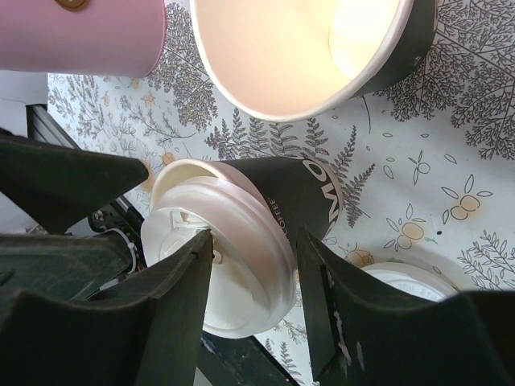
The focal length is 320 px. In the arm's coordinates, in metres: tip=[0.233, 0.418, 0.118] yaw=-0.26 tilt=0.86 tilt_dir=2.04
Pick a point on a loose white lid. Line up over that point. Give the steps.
Loose white lid: pixel (410, 281)
Where the gripper would land: (299, 215)
Error right in the image ≈ 0.055 m
Error up in the image ≈ -0.046 m
Image right, in the arm's axes = (cos(yaw), sin(yaw)) = (cos(-0.26), sin(-0.26)) = (0.966, -0.257)
Image up, in the arm's axes = (-sin(yaw), cos(yaw)) = (0.257, 0.966)
Move = error right × image right + error up × image up = 0.055 × (0.966, -0.257) + (-0.046) × (0.257, 0.966) = (0.041, -0.059) m
New position = tip + move = (0.233, 0.418) + (0.041, -0.059) = (0.274, 0.359) m
Distance to move = √(0.041² + (-0.059)²) = 0.072 m
Already lined up (within 0.02 m)? 0.072 ≥ 0.02, so no
